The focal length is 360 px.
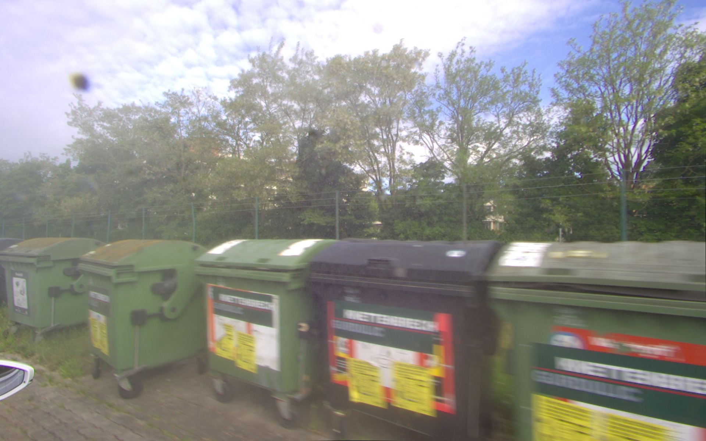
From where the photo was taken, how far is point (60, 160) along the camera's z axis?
54.8 metres

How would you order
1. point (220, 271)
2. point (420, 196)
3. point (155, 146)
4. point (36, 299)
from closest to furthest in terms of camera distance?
1. point (220, 271)
2. point (36, 299)
3. point (420, 196)
4. point (155, 146)

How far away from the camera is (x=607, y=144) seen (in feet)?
56.8

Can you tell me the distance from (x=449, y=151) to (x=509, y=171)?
3.71 metres

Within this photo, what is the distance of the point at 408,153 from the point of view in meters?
21.9

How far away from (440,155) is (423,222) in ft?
12.4

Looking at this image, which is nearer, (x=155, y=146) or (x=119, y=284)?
(x=119, y=284)

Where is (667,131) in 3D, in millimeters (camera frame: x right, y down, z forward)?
(12048, -3529, 13854)

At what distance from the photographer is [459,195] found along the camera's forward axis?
847 inches

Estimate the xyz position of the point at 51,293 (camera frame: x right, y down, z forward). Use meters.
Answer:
(-4.05, 0.85, 4.84)

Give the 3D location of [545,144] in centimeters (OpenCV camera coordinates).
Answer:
(1042, -432, 1954)

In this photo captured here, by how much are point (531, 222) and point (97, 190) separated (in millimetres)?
45519

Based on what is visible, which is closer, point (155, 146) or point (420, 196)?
point (420, 196)

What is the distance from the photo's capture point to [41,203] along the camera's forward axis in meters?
46.8

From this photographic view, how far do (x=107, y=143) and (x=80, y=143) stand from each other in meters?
3.50

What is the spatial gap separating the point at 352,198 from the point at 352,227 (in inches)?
83.1

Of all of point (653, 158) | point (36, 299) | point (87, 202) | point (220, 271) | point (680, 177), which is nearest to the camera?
point (220, 271)

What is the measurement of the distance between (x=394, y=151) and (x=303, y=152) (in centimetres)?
685

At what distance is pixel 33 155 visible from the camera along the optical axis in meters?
51.7

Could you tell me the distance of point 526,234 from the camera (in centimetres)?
1993

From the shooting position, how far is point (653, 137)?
54.3 feet

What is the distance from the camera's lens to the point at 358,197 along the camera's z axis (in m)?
21.5
